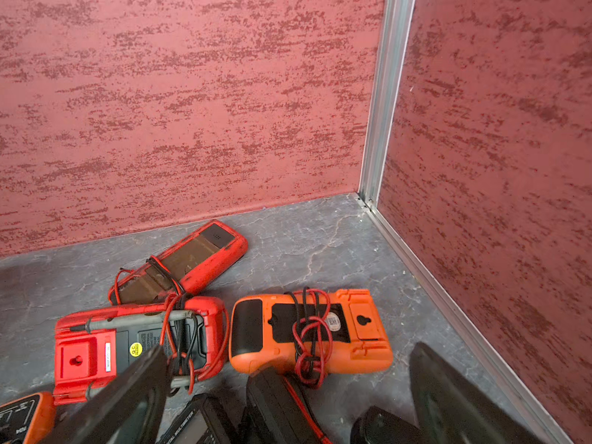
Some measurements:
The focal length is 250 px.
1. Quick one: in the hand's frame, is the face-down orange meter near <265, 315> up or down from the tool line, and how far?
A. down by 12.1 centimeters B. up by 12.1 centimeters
A.
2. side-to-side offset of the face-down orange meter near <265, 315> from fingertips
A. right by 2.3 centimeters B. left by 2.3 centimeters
B.
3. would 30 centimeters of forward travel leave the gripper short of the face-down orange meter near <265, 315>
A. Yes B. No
B.
